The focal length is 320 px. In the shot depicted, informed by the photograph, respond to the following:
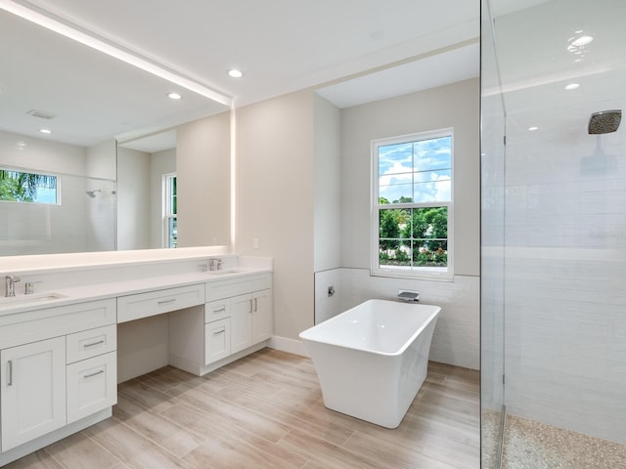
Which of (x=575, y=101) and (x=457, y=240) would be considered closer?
(x=575, y=101)

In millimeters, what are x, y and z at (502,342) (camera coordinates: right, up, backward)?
(1248, -713, -2096)

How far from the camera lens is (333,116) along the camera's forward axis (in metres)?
3.56

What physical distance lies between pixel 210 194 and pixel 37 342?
2.10 meters

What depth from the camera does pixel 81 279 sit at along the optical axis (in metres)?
2.36

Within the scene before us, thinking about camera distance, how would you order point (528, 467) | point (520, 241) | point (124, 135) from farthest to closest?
point (124, 135) > point (520, 241) > point (528, 467)

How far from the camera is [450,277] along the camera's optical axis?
304 cm

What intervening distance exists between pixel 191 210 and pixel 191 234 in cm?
26

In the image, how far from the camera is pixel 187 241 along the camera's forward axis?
3314 millimetres

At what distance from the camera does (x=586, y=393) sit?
77.7 inches

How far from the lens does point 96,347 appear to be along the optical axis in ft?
6.65

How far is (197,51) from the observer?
2705 millimetres

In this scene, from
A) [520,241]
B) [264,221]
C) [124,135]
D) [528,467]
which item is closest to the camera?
[528,467]

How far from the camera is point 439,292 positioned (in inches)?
120

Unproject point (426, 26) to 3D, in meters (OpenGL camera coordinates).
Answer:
(0.87, 1.59, -2.44)

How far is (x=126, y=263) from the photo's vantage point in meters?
2.64

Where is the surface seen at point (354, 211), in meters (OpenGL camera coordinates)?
(0.47, 0.26, -3.61)

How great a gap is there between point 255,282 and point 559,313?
8.21ft

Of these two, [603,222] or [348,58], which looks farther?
[348,58]

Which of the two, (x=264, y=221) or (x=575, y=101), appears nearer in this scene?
(x=575, y=101)

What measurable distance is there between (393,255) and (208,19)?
2.66 metres

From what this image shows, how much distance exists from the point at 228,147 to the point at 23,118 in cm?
181

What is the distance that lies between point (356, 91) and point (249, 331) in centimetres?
265
